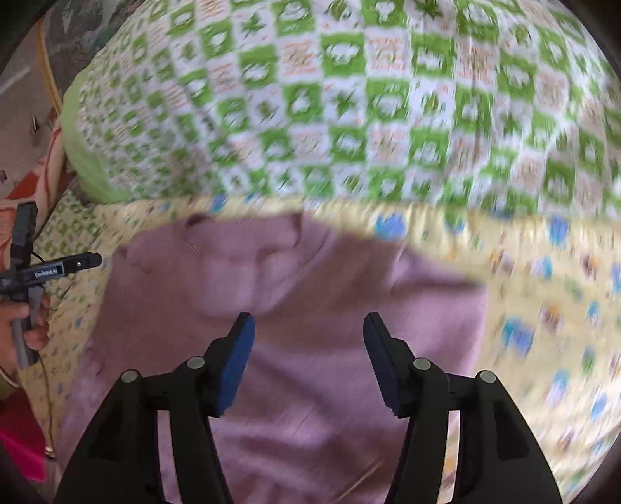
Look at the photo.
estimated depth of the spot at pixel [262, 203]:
300 mm
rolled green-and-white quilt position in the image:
[349, 109]
